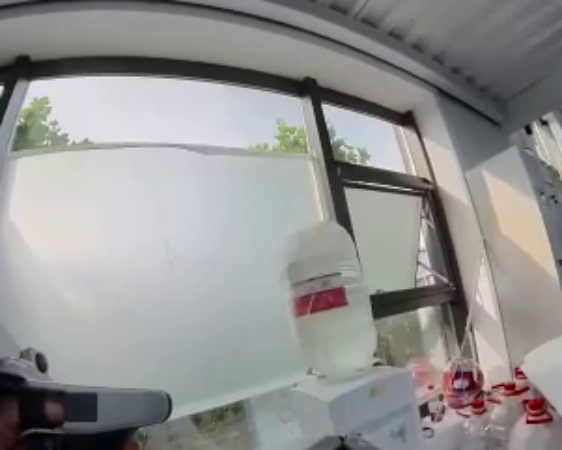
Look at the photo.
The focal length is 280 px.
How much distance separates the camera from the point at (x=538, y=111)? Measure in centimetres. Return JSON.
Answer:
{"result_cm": 218.6}
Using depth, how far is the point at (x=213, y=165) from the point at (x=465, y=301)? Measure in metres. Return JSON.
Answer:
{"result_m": 1.824}
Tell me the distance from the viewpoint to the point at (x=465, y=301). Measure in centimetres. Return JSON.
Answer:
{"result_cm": 166.0}
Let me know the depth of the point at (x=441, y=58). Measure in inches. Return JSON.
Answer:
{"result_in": 83.1}
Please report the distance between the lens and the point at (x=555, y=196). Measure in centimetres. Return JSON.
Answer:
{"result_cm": 145.4}
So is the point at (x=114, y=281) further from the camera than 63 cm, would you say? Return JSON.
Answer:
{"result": true}
